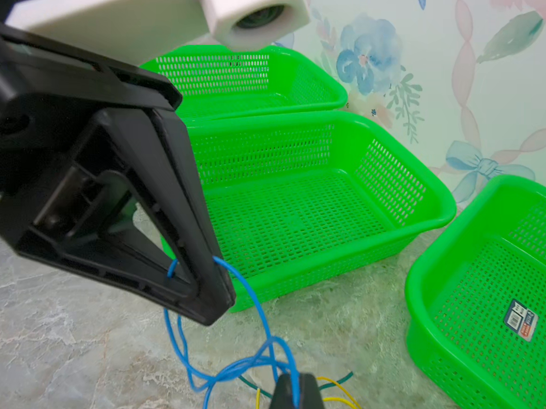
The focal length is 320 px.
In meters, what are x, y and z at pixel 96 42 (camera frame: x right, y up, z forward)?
(-0.062, 0.054, 0.120)

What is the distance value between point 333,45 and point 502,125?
1.224 ft

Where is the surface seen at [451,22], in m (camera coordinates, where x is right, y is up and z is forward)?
(0.298, 0.282, 0.502)

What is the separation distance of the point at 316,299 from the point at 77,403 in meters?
0.255

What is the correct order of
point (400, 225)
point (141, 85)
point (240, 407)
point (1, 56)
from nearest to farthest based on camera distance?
point (1, 56), point (141, 85), point (240, 407), point (400, 225)

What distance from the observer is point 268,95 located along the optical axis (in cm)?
76.2

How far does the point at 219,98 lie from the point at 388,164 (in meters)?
0.404

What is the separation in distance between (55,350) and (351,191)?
44.4 centimetres

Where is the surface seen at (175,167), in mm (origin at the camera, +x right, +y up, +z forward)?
(-38, 14, 130)

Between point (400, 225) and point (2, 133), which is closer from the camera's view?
point (2, 133)

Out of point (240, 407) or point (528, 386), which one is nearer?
point (240, 407)

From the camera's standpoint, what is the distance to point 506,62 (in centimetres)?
46.3

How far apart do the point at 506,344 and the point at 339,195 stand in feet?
1.009

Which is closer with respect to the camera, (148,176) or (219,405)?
(148,176)

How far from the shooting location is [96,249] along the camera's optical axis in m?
0.136

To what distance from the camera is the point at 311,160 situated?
0.566m

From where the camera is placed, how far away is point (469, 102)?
521 mm

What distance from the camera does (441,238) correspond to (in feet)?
1.171

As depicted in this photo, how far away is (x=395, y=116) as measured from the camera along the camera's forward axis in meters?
0.633

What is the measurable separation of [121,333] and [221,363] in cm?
10.8

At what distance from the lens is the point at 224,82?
2.362ft

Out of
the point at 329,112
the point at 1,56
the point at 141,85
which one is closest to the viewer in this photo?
the point at 1,56

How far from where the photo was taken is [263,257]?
425 mm
